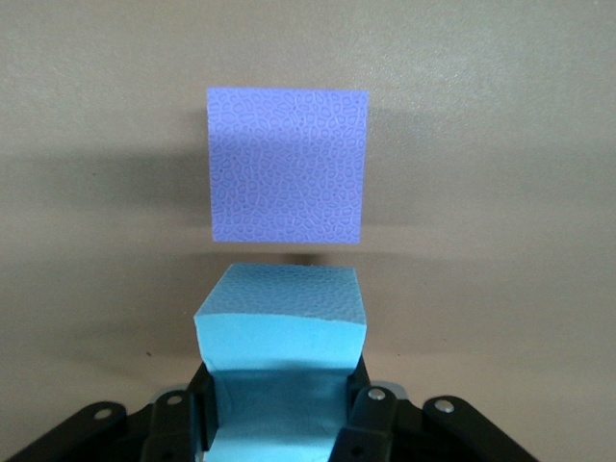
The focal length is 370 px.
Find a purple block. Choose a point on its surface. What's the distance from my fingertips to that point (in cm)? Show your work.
Where the fingertips would meet: at (285, 368), depth ≈ 16.4 cm
Purple block: at (287, 148), depth ≈ 13.5 cm
Forward = object depth − fingertip depth = 13.5 − 16.4 = -2.9 cm
Right of the fingertips ≈ 0.2 cm
Down from the fingertips ≈ -9.0 cm
Straight-line distance = √(forward² + right² + down²) = √((-2.9)² + 0.2² + (-9.0)²) = 9.5 cm
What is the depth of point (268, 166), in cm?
13.6
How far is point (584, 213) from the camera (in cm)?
21.0
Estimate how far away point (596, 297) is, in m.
0.224
